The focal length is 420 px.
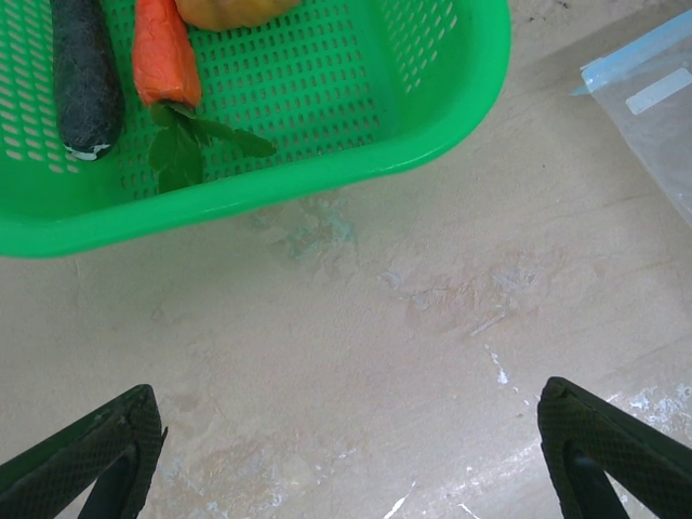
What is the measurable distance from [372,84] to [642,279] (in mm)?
207

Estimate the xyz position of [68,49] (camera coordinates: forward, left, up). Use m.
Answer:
(0.241, 0.158, 0.120)

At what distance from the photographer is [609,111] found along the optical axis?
0.271 meters

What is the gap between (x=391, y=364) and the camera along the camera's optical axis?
0.823ft

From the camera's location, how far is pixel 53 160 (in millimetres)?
235

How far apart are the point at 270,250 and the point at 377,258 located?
66 mm

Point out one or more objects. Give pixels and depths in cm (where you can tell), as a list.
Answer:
- dark rough vegetable [84, 76]: 23.6 cm
- yellow-orange fruit [233, 11]
- orange carrot [164, 54]: 24.0 cm

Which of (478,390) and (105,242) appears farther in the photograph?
(478,390)

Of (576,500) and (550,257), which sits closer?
(576,500)

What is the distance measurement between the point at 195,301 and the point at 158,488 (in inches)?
4.33

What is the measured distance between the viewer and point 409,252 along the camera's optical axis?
0.260 metres

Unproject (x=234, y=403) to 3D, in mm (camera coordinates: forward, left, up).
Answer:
(249, 64, -87)

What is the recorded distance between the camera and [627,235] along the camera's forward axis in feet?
0.852

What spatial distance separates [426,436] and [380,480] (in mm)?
37

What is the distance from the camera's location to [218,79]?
10.78 inches

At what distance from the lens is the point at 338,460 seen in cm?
24.4

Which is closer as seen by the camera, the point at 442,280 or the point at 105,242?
the point at 105,242

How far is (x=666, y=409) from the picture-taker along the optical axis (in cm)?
24.5
